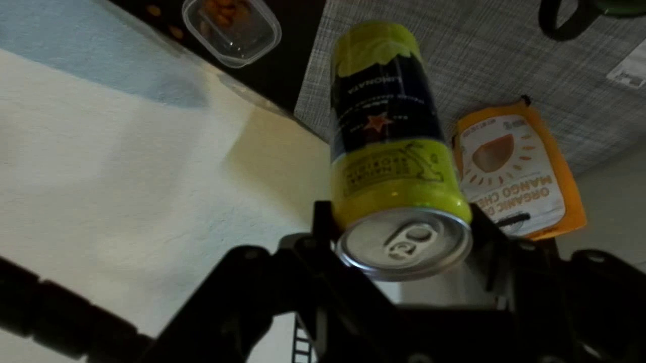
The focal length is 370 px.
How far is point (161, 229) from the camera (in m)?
0.372
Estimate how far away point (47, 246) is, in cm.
32.0
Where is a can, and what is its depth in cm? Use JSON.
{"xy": [400, 205], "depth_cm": 13.1}
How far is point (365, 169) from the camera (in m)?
0.144
